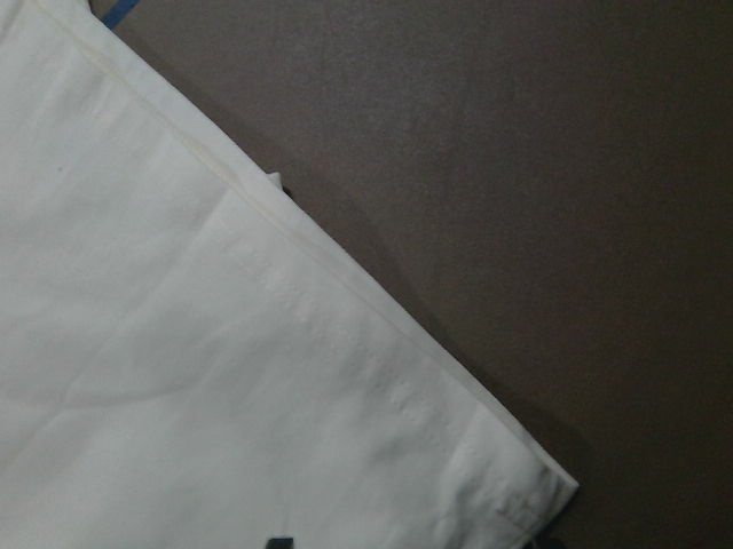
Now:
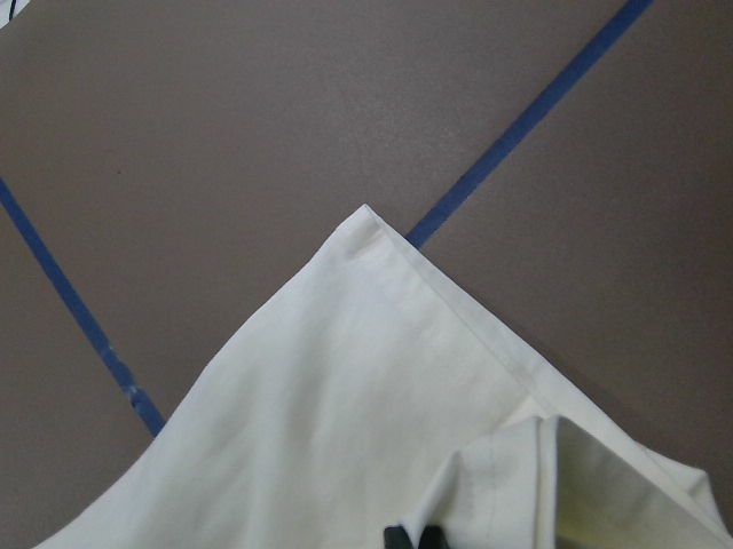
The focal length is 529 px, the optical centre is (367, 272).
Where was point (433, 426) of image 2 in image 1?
[88, 187]
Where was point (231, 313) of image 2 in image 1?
out of view
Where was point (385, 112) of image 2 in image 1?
out of view
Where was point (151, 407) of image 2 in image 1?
out of view
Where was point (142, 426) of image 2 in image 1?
out of view
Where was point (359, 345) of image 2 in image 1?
[36, 117]
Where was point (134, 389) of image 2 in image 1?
out of view
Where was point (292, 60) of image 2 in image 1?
out of view
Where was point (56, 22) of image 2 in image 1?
out of view
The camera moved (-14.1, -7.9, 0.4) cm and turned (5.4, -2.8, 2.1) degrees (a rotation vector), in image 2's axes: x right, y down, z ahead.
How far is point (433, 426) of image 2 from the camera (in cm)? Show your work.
Same point in image 1: (88, 187)
Lens distortion: small
With the camera's turn undone = (88, 187) rotated by (-5.4, 2.8, -2.1) degrees = (121, 248)
Shift in x = 121 − 433 = -312 px
Pixels from centre = 121 − 367 = -246 px
Depth = (focal length × move right − pixels from centre × move ahead) ÷ shift = (529 × (-14.1) − (-246) × 0.4) ÷ (-312) = (-7458.9 − (-98.4)) ÷ (-312) = -7360.5 ÷ (-312) = 23.6 cm
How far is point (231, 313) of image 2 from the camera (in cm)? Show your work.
Same point in image 1: out of view, so can't triangulate
Depth by eye ≈ 28.8 cm
